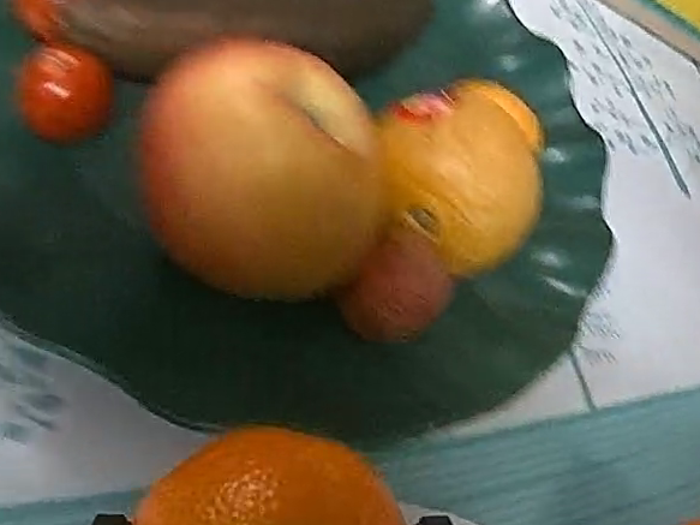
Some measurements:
<question>What's the camera's distance to the green plate in centimetres? Leave out the unit.</question>
<answer>18.6</answer>
<question>To grasp the apple seen at 262,184, what opening width is needed in centimetres? Leave out the unit.</question>
<answer>5.7</answer>
<question>I want to know how far the green plate seen at 48,233 is from the apple seen at 262,184. Use centimetres. Leave out the unit.</question>
<answer>6.4</answer>
<question>What depth would a depth sensor at the camera report for the apple seen at 262,184 in centimetres? Leave out the unit.</question>
<answer>15.5</answer>
